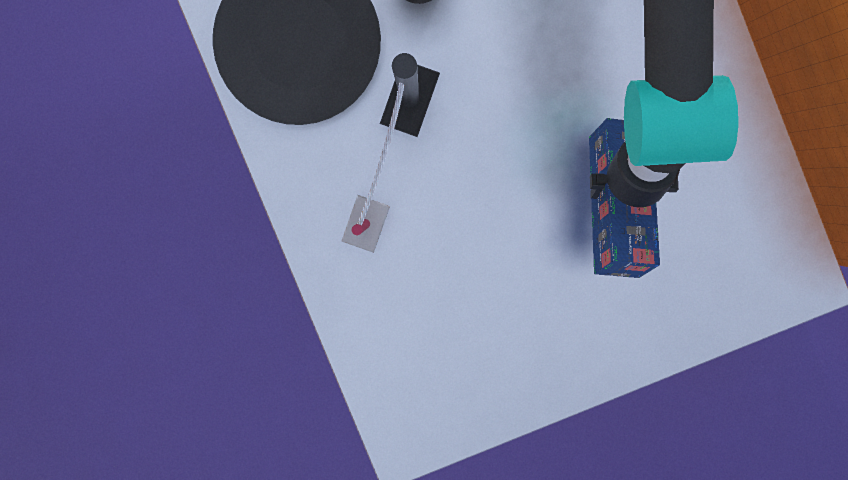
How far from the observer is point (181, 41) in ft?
7.220

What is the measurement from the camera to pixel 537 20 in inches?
60.13

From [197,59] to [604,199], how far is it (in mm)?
1204

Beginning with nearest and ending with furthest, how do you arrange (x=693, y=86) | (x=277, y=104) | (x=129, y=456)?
(x=693, y=86), (x=277, y=104), (x=129, y=456)

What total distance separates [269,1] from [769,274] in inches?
36.07

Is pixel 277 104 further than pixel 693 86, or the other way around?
pixel 277 104

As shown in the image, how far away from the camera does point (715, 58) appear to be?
5.022 ft

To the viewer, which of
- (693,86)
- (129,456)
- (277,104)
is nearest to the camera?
(693,86)

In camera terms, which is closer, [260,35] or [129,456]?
[260,35]

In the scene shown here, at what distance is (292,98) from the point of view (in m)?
1.526

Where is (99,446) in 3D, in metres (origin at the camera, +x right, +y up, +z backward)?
(-0.765, -0.487, -2.257)

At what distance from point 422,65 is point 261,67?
0.257m

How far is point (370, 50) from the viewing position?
1.515 m

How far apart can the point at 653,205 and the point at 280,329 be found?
1139mm

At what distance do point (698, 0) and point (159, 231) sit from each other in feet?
4.961

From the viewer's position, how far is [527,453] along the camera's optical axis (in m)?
2.258

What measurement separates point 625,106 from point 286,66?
59.9 centimetres

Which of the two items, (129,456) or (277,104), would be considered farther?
(129,456)

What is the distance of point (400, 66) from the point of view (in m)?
1.103

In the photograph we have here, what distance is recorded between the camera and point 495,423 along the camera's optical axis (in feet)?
5.138

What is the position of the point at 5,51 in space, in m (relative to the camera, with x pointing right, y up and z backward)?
(-0.963, 0.434, -2.202)

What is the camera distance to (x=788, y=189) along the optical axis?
154.3 centimetres

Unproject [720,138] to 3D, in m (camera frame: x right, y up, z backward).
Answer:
(0.338, 0.116, -1.092)
